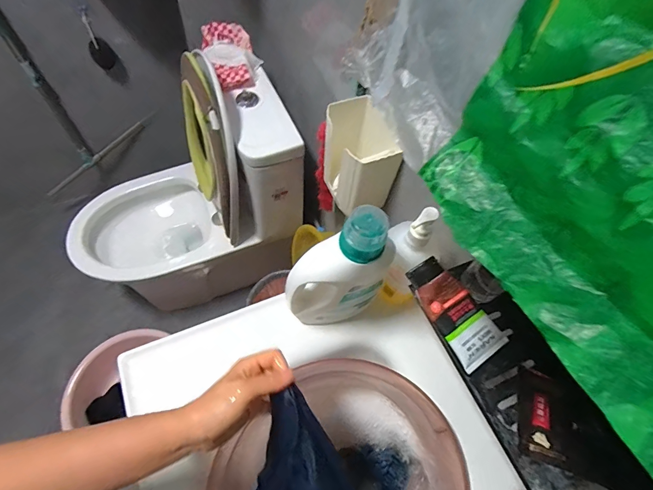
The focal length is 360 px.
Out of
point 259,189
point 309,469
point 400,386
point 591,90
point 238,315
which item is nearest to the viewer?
point 591,90

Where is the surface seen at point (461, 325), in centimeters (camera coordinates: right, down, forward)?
(15.8, 9.5, 42.1)

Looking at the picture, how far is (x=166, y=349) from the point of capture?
0.536 m

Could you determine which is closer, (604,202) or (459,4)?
(604,202)

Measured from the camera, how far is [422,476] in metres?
0.536

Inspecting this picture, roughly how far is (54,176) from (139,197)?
496 mm

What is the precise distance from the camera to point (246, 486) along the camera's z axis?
20.23 inches

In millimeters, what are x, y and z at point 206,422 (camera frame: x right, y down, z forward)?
(-111, 165, 334)

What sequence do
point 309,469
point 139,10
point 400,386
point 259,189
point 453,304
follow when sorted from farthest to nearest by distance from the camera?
point 139,10 > point 259,189 > point 400,386 > point 453,304 > point 309,469

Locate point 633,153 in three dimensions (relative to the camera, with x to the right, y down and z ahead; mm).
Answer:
(117, -35, 137)

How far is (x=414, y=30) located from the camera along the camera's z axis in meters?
0.205

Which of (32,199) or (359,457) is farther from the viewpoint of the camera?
(32,199)

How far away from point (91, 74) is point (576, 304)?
1460 mm

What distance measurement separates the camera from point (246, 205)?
3.149ft

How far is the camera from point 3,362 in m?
1.258

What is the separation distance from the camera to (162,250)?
4.145 ft

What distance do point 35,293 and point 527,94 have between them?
1.691 m

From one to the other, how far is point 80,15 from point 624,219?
4.693 feet

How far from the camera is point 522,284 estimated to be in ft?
0.621

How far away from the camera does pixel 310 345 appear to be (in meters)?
0.568

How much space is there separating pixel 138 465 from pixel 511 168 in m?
0.378

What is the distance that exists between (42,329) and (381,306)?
1380 mm

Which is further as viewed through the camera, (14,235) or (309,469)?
(14,235)
